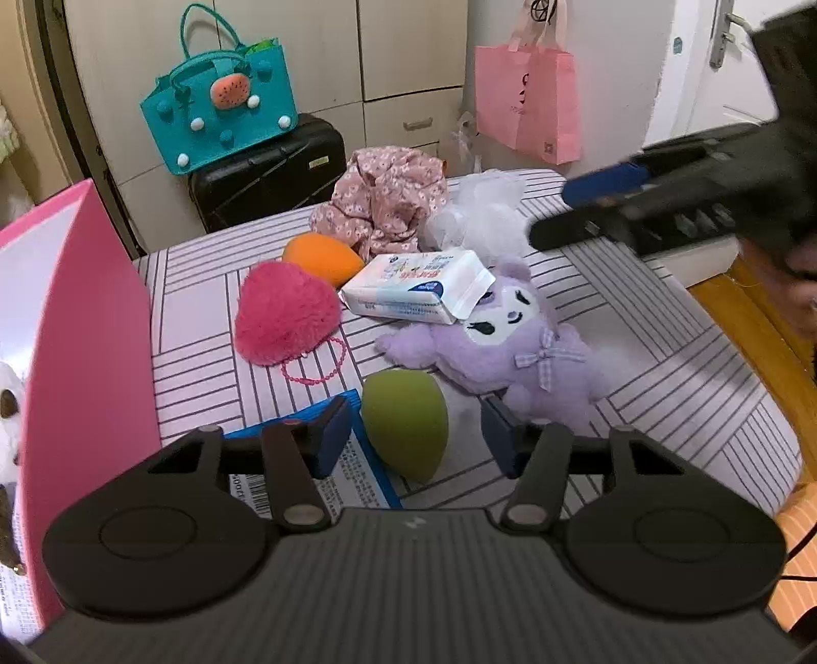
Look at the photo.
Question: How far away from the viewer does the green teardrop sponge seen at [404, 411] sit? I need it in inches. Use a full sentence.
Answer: The green teardrop sponge seen at [404, 411] lies at roughly 6.4 in from the camera.

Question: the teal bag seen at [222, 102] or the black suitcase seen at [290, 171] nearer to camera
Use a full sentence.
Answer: Of the teal bag seen at [222, 102] and the black suitcase seen at [290, 171], nearest the camera position is the teal bag.

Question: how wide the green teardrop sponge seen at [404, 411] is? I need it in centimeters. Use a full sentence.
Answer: The width across the green teardrop sponge seen at [404, 411] works out to 3.7 cm.

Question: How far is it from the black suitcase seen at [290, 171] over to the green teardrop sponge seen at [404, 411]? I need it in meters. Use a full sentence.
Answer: A straight line from the black suitcase seen at [290, 171] to the green teardrop sponge seen at [404, 411] would be 0.705 m long.

